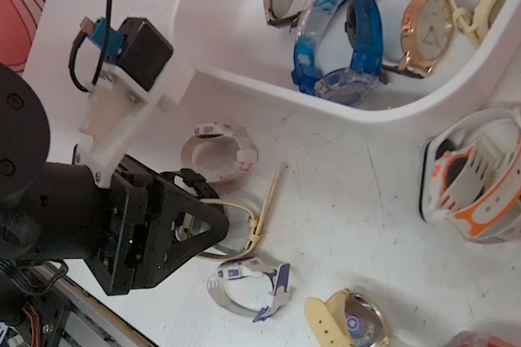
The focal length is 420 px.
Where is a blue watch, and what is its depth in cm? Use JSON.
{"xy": [341, 86], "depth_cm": 28.1}
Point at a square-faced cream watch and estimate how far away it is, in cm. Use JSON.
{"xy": [471, 21], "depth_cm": 24.8}
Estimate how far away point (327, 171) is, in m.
0.305
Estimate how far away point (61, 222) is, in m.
0.246
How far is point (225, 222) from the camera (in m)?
0.312
